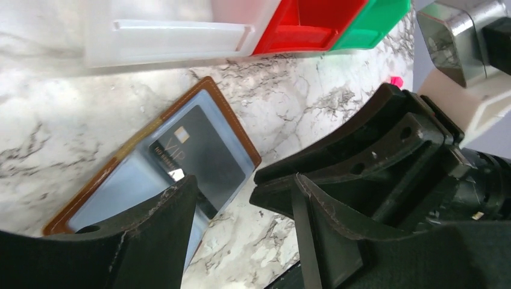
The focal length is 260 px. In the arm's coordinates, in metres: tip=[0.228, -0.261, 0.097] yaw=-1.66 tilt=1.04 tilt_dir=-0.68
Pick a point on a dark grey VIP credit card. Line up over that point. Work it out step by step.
Dark grey VIP credit card: at (188, 150)
Spot straight below the gripper: (181, 166)
Offset right in the picture ≈ 0.006 m
Offset up in the picture ≈ 0.013 m
Picture right, in the arm's axes = (cos(yaw), sin(yaw)) = (cos(-1.66), sin(-1.66)) = (-0.089, -0.996)
Picture up, in the arm's axes = (-sin(yaw), cos(yaw)) = (0.996, -0.089)
Move = offset right × picture right + offset up × picture up = 0.006 × (-0.089, -0.996) + 0.013 × (0.996, -0.089) = (0.012, -0.007) m
Target = tip + move = (0.228, -0.261) + (0.012, -0.007) = (0.240, -0.268) m
Distance to move = √(0.012² + (-0.007)²) = 0.014 m
Lined up before the move (within 0.02 m)? 0.014 < 0.02, so yes
